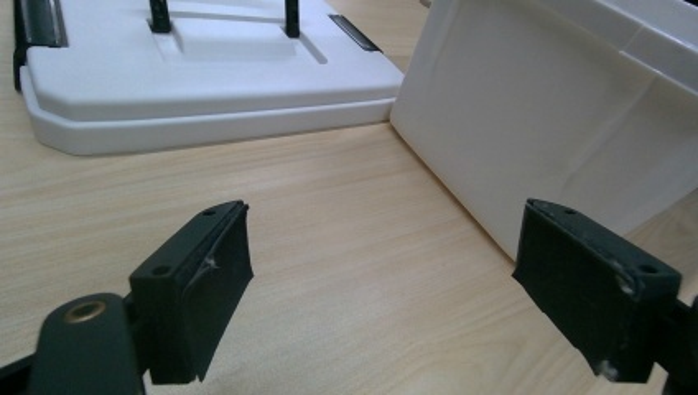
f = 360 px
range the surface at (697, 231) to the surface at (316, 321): 341 millimetres
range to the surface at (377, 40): 405 millimetres
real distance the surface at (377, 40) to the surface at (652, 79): 306 millimetres
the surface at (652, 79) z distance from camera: 144 millimetres
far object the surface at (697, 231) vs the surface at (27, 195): the surface at (697, 231)
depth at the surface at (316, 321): 165 millimetres
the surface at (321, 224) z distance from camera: 205 millimetres
